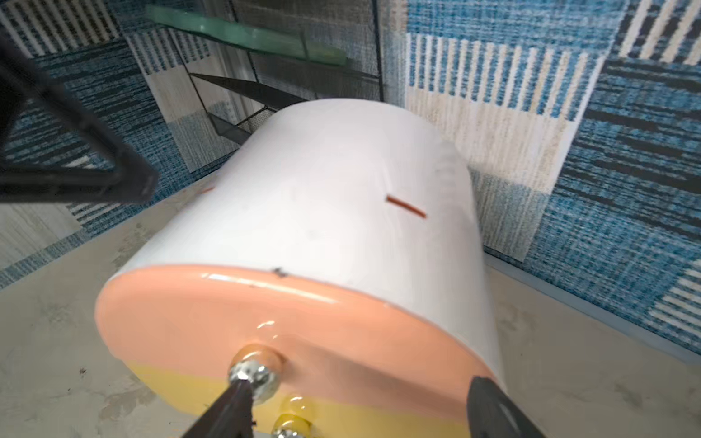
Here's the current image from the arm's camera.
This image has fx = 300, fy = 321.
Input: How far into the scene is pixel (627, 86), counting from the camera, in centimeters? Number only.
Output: 26.8
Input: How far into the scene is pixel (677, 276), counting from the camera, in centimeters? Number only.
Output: 31.0
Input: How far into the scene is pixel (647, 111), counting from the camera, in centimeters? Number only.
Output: 26.7
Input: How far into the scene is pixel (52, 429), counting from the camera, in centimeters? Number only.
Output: 32.9
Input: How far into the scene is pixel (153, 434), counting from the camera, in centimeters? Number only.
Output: 31.5
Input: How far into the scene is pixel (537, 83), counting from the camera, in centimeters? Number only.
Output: 31.7
